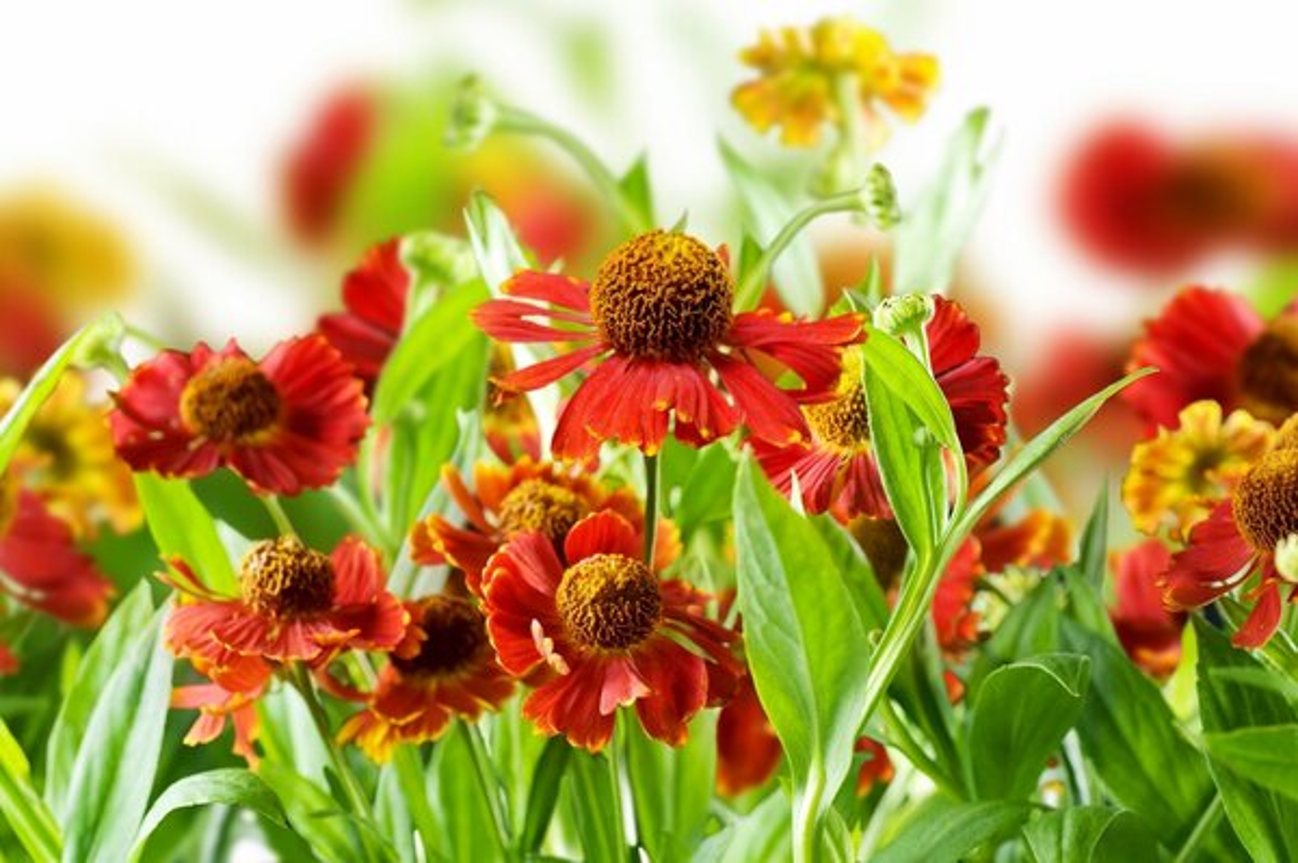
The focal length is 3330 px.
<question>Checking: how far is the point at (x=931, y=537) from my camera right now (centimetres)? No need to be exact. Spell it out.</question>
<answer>fifty centimetres</answer>
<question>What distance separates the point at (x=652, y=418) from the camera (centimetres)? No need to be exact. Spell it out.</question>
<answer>forty-eight centimetres</answer>
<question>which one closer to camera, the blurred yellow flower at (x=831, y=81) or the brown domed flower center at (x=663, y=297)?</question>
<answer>the brown domed flower center</answer>
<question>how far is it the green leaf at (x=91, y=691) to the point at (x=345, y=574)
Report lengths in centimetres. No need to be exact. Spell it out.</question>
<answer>eight centimetres</answer>
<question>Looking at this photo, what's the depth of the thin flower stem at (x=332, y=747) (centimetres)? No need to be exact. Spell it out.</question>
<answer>fifty-three centimetres</answer>
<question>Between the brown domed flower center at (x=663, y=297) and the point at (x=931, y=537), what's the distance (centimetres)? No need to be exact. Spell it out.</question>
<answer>five centimetres</answer>
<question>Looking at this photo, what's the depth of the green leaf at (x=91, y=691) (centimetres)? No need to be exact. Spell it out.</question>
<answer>fifty-nine centimetres</answer>
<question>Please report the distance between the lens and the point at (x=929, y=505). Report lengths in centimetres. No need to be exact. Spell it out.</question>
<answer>fifty centimetres</answer>
